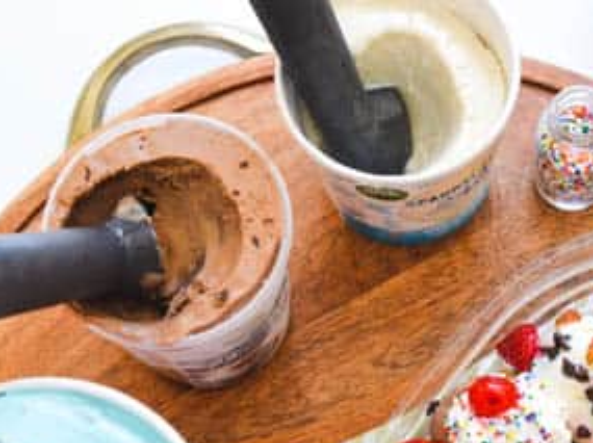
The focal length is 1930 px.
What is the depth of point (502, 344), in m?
0.81
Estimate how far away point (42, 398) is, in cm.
69.2
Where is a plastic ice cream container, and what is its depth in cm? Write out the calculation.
Pixel: (194, 240)
Edge pixels: (142, 117), (242, 375)
Size in the image = sqrt((242 - 142)^2 + (375 - 117)^2) = 277 px
Actual size ≈ 10.7 cm
Distance = focal length * actual size / size in the image = 1930 * 10.7 / 277 = 74.6 cm
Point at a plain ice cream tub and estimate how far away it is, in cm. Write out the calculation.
Pixel: (244, 319)
Edge pixels: (142, 117), (238, 377)
Size in the image = sqrt((238 - 142)^2 + (377 - 117)^2) = 277 px
Actual size ≈ 10.9 cm
Distance = focal length * actual size / size in the image = 1930 * 10.9 / 277 = 75.9 cm
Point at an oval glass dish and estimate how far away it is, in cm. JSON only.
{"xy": [475, 356], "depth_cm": 82.4}
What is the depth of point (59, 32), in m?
0.91
